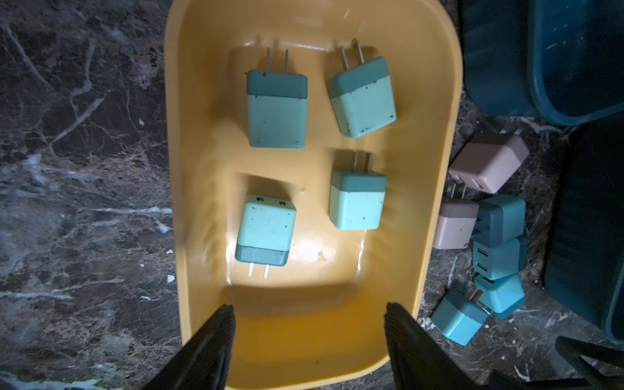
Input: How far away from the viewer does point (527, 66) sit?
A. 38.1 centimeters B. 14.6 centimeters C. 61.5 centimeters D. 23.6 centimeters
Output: B.
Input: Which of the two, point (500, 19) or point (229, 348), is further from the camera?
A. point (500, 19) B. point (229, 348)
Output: A.
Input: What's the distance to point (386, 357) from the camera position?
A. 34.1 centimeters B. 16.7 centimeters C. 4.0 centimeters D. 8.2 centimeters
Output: B.
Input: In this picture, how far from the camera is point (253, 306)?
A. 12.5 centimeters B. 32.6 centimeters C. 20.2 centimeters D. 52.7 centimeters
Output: C.
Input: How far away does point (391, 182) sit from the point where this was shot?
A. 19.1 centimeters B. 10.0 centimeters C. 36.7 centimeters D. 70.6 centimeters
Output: A.
